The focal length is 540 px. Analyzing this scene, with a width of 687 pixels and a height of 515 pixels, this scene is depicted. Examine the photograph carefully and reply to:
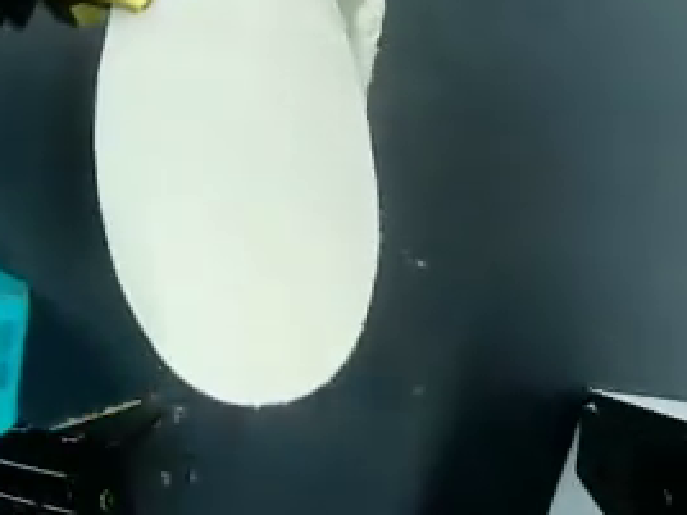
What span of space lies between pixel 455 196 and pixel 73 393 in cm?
28.5

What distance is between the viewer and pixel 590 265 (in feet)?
1.002

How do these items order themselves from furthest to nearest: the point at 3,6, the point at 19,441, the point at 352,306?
the point at 3,6 → the point at 352,306 → the point at 19,441

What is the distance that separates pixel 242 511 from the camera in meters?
0.326

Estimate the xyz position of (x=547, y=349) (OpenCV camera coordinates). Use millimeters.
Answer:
(122, 57, 309)

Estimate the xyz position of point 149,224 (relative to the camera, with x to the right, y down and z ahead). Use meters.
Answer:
(-0.055, -0.009, 0.147)

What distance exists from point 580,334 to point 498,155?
0.121m

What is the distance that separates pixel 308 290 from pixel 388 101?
201 mm

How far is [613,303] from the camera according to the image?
305 mm

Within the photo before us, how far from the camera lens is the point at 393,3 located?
0.311m

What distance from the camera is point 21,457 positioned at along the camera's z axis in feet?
0.223

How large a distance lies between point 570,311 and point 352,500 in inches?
7.08

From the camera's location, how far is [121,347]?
12.97 inches

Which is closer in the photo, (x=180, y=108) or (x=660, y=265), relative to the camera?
(x=180, y=108)

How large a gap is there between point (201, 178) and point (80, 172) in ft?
0.754

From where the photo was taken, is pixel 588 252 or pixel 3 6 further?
pixel 588 252

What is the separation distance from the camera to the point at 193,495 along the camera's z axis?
1.077 ft

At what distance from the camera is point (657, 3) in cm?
29.6

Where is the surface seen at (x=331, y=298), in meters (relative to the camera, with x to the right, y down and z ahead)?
(-0.003, 0.011, 0.141)

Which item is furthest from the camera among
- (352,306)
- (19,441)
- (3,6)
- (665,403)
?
(665,403)

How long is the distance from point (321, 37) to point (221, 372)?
0.097m

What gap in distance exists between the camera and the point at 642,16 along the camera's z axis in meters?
0.298

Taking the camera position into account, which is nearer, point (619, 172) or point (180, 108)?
point (180, 108)
